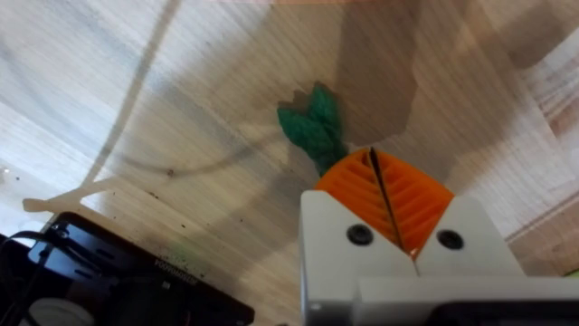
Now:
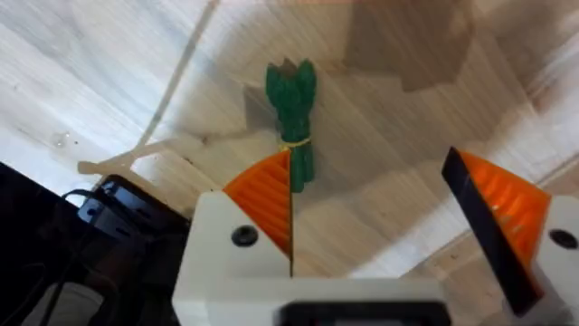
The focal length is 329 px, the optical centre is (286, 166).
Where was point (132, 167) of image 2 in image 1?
[88, 204]
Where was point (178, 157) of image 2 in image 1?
[141, 191]
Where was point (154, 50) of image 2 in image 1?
[100, 72]
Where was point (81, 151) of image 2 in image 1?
[25, 188]
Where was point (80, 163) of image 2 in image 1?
[25, 200]
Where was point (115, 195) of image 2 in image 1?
[69, 235]
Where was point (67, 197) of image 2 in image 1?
[15, 239]
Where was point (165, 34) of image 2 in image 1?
[112, 54]
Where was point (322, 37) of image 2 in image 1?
[303, 55]
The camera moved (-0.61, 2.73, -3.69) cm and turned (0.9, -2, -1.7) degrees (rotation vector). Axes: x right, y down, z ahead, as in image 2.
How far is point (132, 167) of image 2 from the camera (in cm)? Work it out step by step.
In image 1: (88, 204)
Lens distortion: small
With the camera's turn undone = (88, 204) rotated by (-0.9, 2, 1.7) degrees = (102, 203)
Disparity in y = 203 − 167 = 36 px
Pixels from centre = 203 − 166 = 37 px
Depth = (focal length × move down − pixels from centre × move ahead) ÷ disparity = (329 × 2.73 − 37 × (-3.69)) ÷ 36 = (898.17 − (-136.53)) ÷ 36 = 1034.7 ÷ 36 = 28.7 cm
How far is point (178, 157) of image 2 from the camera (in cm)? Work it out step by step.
In image 1: (141, 191)
Lens distortion: small
With the camera's turn undone = (141, 191) rotated by (-0.9, 2, 1.7) degrees = (154, 192)
Disparity in y = 192 − 157 = 35 px
Pixels from centre = 192 − 166 = 26 px
Depth = (focal length × move down − pixels from centre × move ahead) ÷ disparity = (329 × 2.73 − 26 × (-3.69)) ÷ 35 = (898.17 − (-95.94)) ÷ 35 = 994.11 ÷ 35 = 28.4 cm
